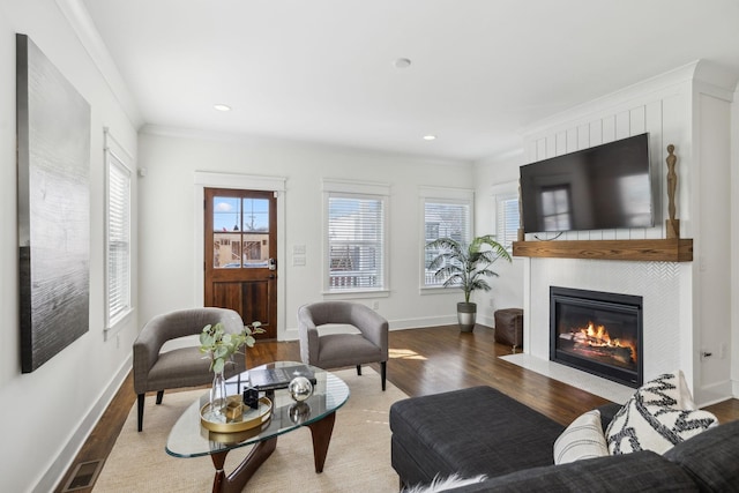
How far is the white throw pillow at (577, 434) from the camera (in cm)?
122.3
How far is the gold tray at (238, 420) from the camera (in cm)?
183.7
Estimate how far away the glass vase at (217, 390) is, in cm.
193.7
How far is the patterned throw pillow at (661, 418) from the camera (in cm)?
113.6
